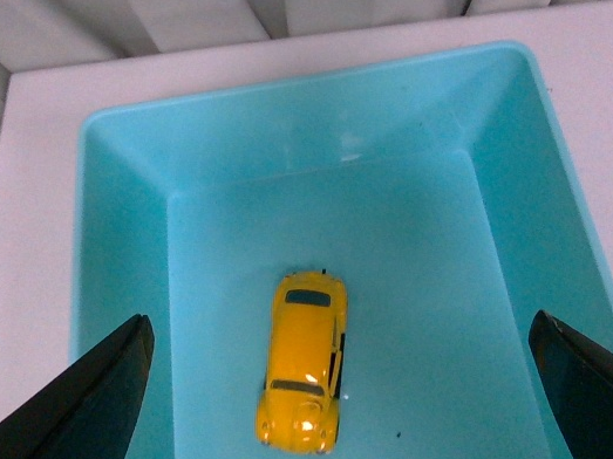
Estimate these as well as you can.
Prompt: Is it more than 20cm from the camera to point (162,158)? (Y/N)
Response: Y.

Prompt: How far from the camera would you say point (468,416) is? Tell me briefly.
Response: 28.4cm or so.

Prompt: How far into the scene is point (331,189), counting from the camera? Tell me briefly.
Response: The camera is 33.5cm from point (331,189).

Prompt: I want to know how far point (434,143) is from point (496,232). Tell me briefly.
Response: approx 7.3cm

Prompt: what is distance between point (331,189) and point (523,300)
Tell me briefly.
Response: Straight line: 14.3cm.

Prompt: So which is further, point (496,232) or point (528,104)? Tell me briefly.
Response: Point (496,232) lies farther out.

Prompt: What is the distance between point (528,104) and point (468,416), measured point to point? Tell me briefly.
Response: They're about 18.3cm apart.

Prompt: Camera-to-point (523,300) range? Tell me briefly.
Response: Its depth is about 28.8cm.

